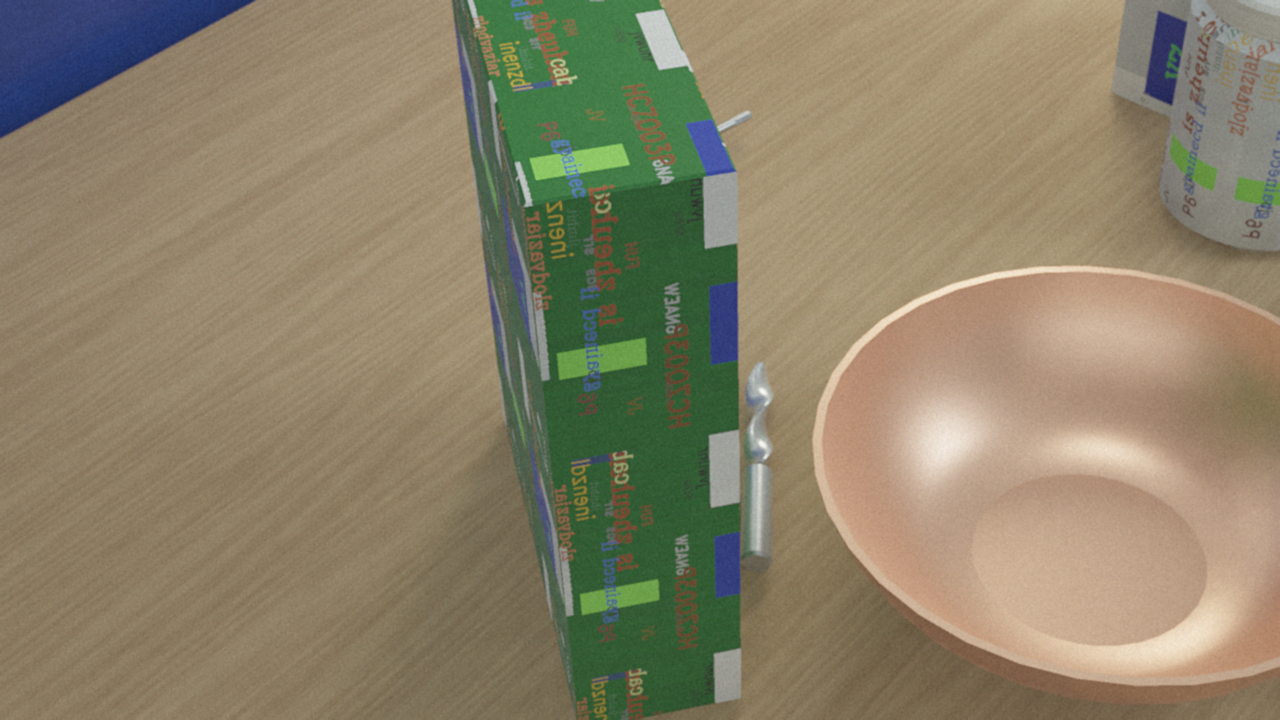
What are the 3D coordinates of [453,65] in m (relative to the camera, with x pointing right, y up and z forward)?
(-0.092, 0.145, 0.908)

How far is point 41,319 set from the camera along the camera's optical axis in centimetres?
77.4

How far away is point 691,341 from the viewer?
0.502 metres

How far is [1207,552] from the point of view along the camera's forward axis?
2.118 ft

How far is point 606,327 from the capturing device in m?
0.492

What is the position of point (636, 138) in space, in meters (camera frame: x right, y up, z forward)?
(-0.001, 0.058, 0.479)

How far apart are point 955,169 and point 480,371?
24.1 centimetres

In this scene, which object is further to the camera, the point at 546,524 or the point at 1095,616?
the point at 1095,616

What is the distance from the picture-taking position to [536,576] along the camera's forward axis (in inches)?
25.82

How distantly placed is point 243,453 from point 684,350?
0.873 ft

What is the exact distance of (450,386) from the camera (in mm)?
733

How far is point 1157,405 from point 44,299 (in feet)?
1.507

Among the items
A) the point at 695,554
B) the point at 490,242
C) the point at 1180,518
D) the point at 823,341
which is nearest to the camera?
the point at 695,554

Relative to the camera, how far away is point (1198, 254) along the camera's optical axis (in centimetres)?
77.5

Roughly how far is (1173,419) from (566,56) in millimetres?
295

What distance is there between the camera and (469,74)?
0.570 m

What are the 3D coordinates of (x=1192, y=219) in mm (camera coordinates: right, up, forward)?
(233, 59, 774)

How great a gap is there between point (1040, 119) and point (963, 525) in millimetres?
267

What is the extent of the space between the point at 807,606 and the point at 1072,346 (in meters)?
0.147

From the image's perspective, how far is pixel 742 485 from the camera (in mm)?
675

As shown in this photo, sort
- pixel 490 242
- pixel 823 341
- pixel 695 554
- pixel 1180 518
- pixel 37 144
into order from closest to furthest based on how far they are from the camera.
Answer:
pixel 695 554
pixel 490 242
pixel 1180 518
pixel 823 341
pixel 37 144

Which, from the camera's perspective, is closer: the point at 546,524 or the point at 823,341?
the point at 546,524

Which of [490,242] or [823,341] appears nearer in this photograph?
[490,242]
